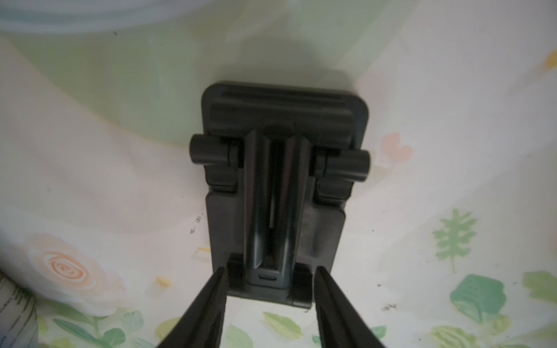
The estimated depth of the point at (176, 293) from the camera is 168 millimeters.
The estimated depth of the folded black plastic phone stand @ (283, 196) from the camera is 82 millimeters.
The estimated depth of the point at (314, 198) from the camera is 93 millimeters.
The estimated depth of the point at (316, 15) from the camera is 80 millimeters.
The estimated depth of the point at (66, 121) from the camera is 109 millimeters.
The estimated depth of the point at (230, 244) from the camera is 109 millimeters.
